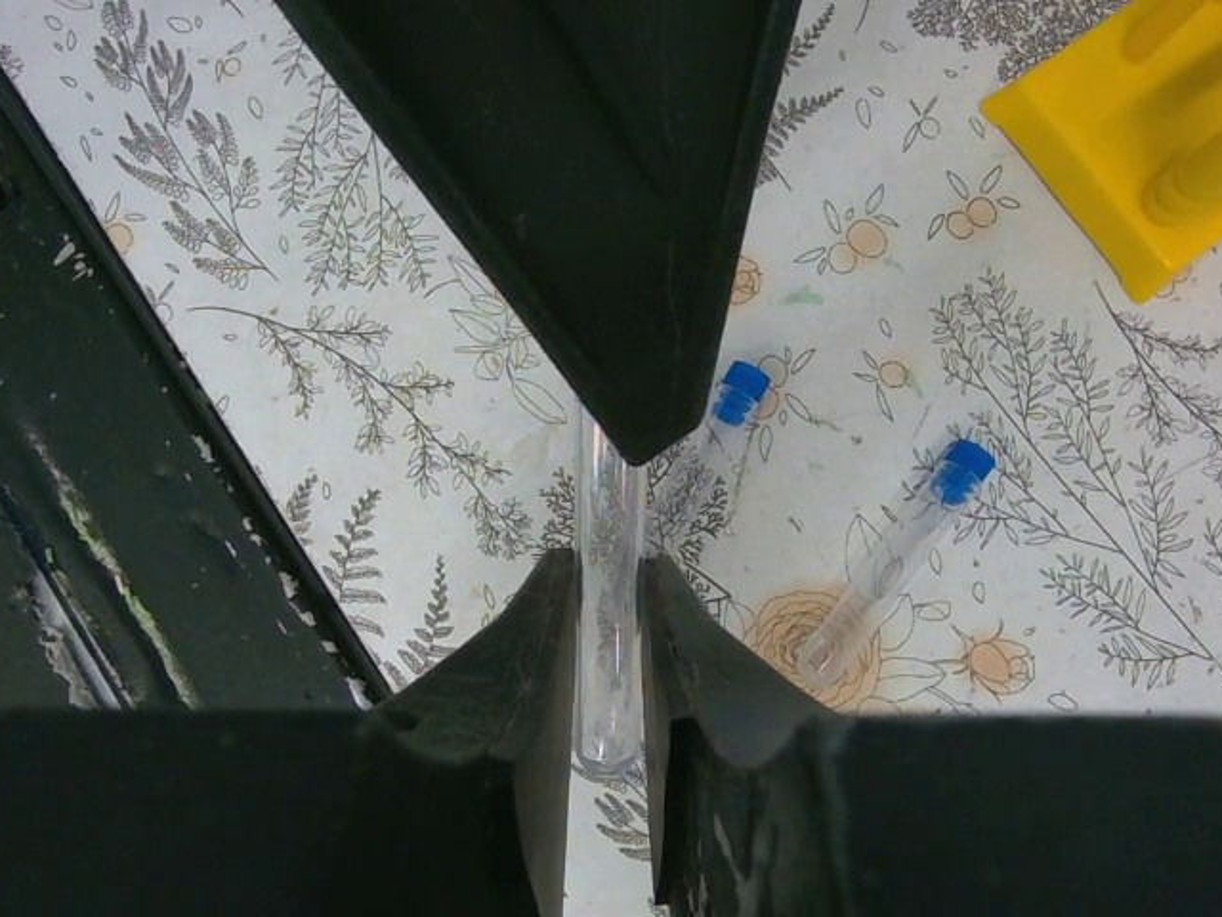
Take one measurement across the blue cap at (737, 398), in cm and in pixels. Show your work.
Real size ≈ 1.9 cm
Opposite edges: (725, 423), (754, 365)
Size in the image = sqrt((754 - 725)^2 + (423 - 365)^2) = 65 px
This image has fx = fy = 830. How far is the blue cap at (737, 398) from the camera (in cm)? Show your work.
Distance = focal length * real size / size in the image = 830 * 1.9 / 65 = 24.3 cm
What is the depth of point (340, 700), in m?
0.246
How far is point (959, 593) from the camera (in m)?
0.244
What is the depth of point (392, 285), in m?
0.258
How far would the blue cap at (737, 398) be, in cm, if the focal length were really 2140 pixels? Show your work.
Distance = focal length * real size / size in the image = 2140 * 1.9 / 65 = 62.6 cm
